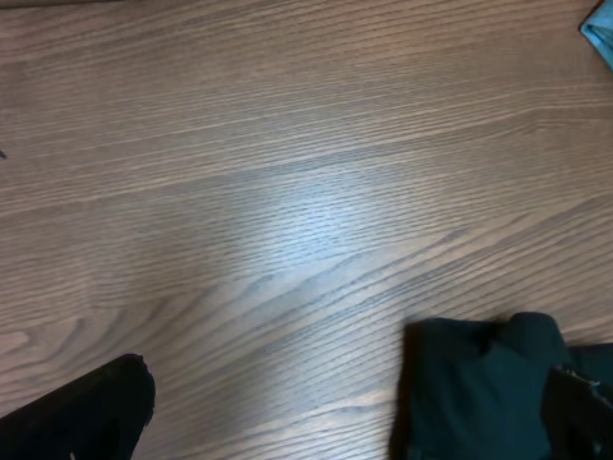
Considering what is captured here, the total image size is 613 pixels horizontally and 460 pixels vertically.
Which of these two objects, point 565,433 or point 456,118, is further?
point 456,118

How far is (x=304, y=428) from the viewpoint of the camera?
13.67 inches

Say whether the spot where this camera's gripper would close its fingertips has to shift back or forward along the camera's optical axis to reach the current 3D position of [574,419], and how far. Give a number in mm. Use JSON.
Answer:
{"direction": "back", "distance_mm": 17}

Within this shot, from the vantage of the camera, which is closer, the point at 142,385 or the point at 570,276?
the point at 142,385

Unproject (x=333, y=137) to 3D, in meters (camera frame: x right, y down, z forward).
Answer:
(0.026, -0.084, 0.378)

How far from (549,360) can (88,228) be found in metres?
0.390

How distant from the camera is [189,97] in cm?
36.7

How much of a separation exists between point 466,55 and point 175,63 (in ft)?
0.913

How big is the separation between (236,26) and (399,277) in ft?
0.885

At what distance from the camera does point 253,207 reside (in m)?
0.363

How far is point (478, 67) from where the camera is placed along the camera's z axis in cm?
40.5

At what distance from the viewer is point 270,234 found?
1.187 ft

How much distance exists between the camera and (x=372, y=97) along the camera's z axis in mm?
387

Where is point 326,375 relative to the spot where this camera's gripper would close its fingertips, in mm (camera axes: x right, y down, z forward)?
(9, 90, 259)

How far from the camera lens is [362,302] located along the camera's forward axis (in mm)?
365

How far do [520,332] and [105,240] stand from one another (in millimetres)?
348

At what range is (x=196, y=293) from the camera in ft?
1.148

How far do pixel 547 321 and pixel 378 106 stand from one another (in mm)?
245

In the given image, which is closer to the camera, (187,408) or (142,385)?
(142,385)

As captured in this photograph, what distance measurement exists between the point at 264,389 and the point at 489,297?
0.221 m

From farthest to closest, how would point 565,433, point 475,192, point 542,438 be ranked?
point 475,192, point 542,438, point 565,433

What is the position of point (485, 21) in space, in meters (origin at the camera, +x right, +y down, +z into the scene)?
(0.186, -0.217, 0.412)

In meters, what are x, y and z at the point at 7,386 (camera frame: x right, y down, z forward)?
(-0.220, 0.116, 0.327)

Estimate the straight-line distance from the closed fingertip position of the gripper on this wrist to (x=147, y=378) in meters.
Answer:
0.045

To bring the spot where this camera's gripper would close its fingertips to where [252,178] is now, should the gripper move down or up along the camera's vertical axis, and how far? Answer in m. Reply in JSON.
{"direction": "up", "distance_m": 0.079}

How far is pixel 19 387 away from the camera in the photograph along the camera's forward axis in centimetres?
32.8

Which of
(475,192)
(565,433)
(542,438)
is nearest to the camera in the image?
(565,433)
